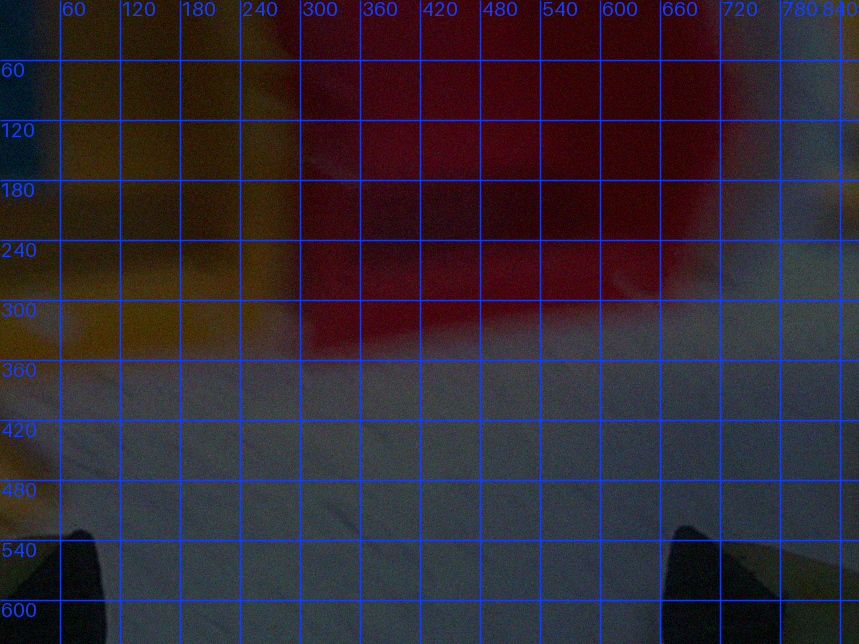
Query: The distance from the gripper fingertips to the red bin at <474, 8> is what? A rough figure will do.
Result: 26 cm
